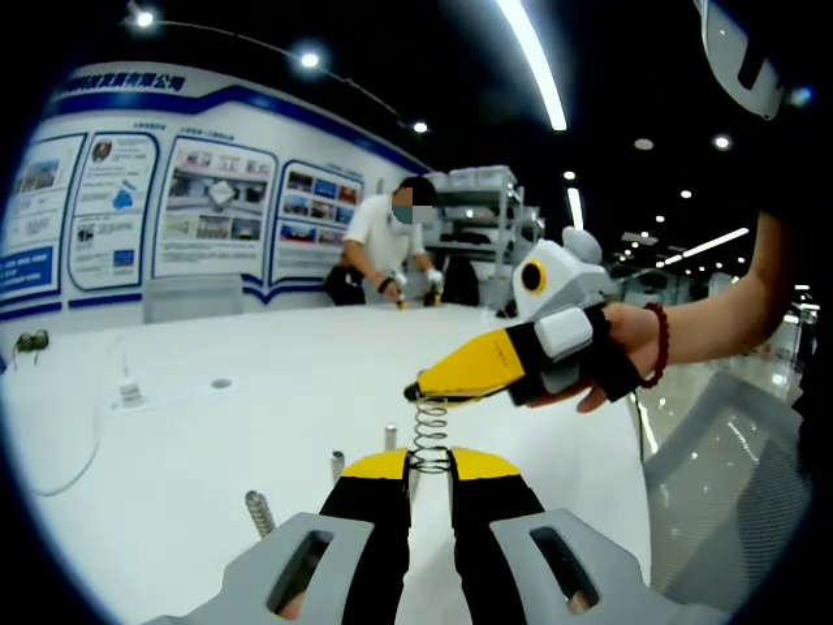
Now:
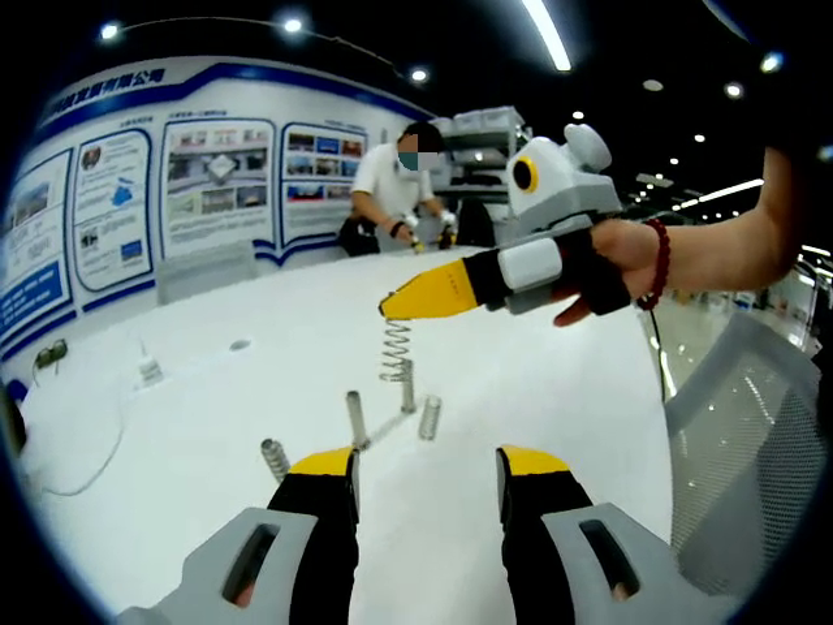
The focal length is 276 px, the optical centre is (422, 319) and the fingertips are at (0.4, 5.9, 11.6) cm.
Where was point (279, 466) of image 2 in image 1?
[261, 518]
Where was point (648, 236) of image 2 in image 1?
[649, 320]
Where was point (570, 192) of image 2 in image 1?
[576, 280]
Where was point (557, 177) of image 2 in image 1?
[563, 272]
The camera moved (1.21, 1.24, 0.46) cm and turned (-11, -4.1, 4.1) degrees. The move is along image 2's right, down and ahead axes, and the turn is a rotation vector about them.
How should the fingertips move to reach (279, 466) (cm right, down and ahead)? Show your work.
Same point in image 1: (261, 518)
Lens distortion: too large to triangulate
Estimated depth ≈ 14.9 cm
Right of the camera ≈ -9.7 cm
Down from the camera ≈ 10.0 cm
Offset = (right, down, depth) − fingertips = (-9.7, 10.0, 14.9) − (0.4, 5.9, 11.6) = (-10.1, 4.1, 3.3) cm
Would the fingertips close on that exact spot? no
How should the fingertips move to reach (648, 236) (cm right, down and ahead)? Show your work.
Same point in image 1: (649, 320)
Lens distortion: too large to triangulate
Estimated depth ≈ 14.3 cm
Right of the camera ≈ 16.3 cm
Down from the camera ≈ -6.0 cm
Offset = (right, down, depth) − fingertips = (16.3, -6.0, 14.3) − (0.4, 5.9, 11.6) = (15.9, -11.9, 2.7) cm
Would the fingertips close on that exact spot? no
